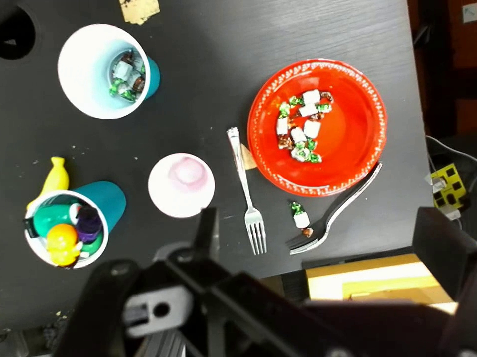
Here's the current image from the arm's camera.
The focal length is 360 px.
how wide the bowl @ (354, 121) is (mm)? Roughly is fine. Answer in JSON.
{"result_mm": 177}
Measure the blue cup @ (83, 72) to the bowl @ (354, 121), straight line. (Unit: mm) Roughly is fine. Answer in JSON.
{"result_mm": 347}
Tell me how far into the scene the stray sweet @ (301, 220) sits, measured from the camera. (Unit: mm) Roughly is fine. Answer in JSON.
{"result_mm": 546}
